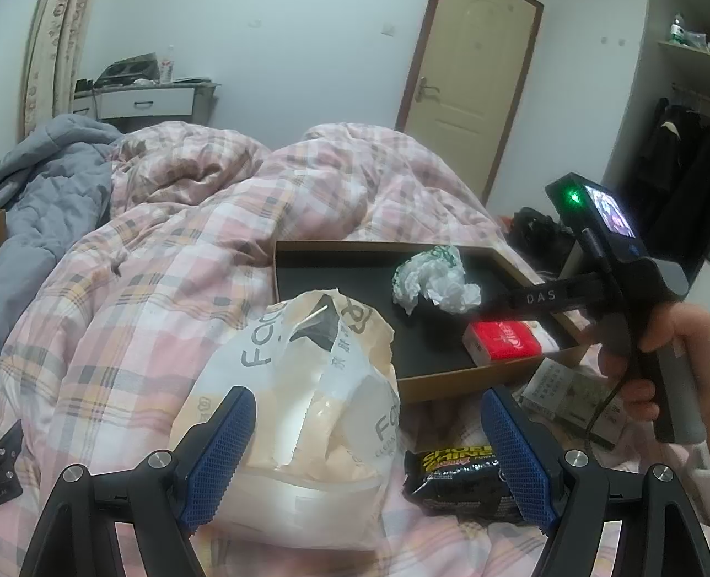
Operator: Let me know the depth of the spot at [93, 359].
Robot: 168 millimetres
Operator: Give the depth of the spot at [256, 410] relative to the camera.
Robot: 120 millimetres
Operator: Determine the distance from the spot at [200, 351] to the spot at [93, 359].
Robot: 76 millimetres
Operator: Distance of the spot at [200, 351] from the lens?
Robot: 203 millimetres
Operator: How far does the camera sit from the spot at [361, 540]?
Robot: 117 millimetres
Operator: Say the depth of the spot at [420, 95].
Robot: 1882 millimetres
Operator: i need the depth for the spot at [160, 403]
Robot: 159 millimetres
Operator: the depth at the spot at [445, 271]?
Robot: 322 millimetres
